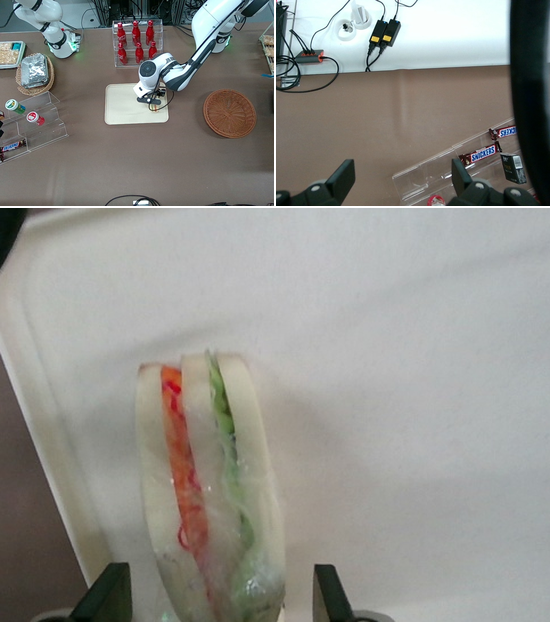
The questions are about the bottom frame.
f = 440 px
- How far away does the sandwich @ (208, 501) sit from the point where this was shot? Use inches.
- Roughly 6.1 inches.
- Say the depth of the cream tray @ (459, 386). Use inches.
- Roughly 7.8 inches.
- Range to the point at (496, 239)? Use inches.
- Roughly 7.3 inches.
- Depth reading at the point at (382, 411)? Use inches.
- Roughly 7.9 inches.
